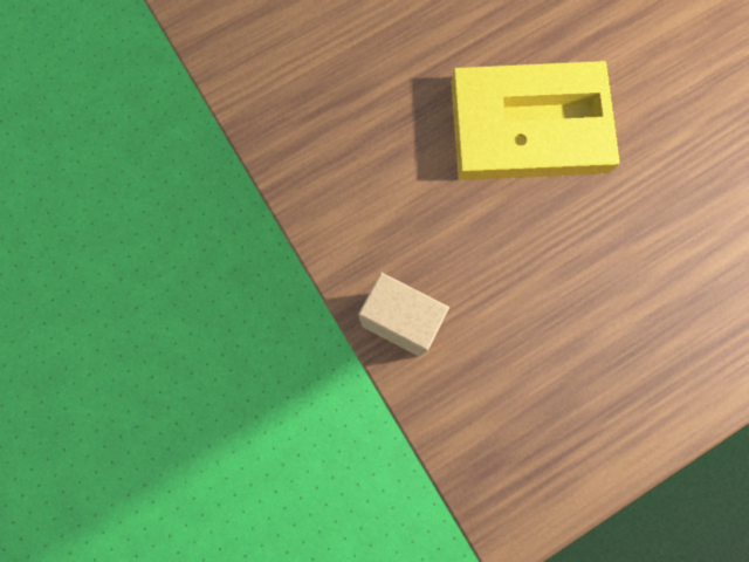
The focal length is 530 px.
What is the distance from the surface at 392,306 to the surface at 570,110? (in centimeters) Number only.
18.6
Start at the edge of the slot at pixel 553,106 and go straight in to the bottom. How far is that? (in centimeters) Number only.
1.4
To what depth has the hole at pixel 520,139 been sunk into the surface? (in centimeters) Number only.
0.4
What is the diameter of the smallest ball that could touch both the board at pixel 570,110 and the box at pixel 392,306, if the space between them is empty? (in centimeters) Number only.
8.5
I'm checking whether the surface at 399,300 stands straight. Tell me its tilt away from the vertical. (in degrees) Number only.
90
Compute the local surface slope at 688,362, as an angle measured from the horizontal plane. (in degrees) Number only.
0
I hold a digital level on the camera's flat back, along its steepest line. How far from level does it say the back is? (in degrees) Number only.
11
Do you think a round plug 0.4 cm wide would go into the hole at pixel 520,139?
Yes
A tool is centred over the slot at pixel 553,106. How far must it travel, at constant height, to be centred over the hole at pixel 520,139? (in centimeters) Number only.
3.0
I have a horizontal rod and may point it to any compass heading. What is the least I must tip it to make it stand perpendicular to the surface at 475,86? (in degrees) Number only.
90
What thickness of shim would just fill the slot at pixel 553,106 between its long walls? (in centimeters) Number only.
1.7
